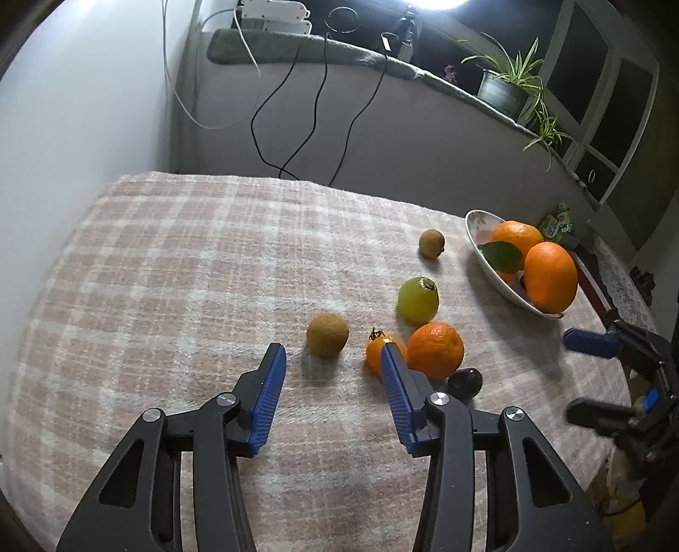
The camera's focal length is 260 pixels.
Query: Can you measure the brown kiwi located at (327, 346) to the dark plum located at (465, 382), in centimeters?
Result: ~9.6 cm
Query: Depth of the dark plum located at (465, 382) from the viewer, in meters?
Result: ~0.149 m
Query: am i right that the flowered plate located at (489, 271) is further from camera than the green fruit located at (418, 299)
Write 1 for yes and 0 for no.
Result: 1
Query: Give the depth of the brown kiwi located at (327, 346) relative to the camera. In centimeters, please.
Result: ~14.8 cm
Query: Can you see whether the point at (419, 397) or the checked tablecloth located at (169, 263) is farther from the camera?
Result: the checked tablecloth located at (169, 263)
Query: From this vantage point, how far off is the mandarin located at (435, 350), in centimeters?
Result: ~14.5 cm
